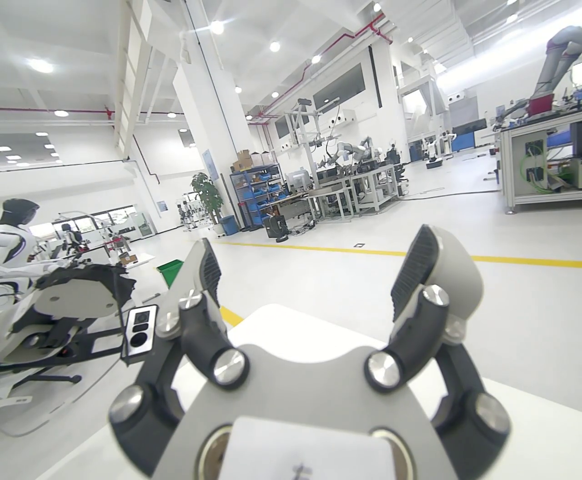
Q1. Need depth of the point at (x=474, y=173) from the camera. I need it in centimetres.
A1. 455.8 cm.

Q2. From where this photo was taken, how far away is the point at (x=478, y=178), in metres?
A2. 4.105 m.

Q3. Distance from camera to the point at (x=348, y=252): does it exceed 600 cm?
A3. Nope.

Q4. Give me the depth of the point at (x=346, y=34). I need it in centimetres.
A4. 524.3 cm.

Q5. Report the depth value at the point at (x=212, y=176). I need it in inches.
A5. 196.7 in.

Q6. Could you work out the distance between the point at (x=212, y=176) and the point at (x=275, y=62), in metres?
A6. 3.661 m.

